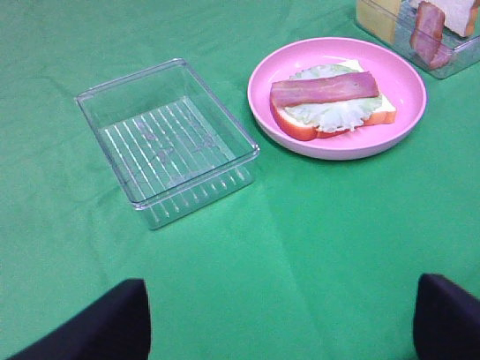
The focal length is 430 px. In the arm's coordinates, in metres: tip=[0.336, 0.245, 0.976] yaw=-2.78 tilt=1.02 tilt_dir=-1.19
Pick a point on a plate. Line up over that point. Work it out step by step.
Plate: pixel (401, 116)
Going straight down, the gripper lands: below the image
Gap right in the image: about 0.145 m
Gap up in the image: about 0.343 m
Image right, in the arm's axes = (cos(yaw), sin(yaw)) = (cos(-2.78), sin(-2.78)) = (-0.935, -0.354)
Image up, in the arm's axes = (-sin(yaw), cos(yaw)) = (0.354, -0.935)
Move = gap right * image right + gap up * image up = 0.145 * (-0.935, -0.354) + 0.343 * (0.354, -0.935) = (-0.014, -0.372) m
New position = tip + move = (0.336, 0.245) + (-0.014, -0.372) = (0.322, -0.127) m
Distance to move = sqrt((-0.014)^2 + (-0.372)^2) = 0.372 m
Lined up to begin with (within 0.02 m)? 0.372 >= 0.02, so no
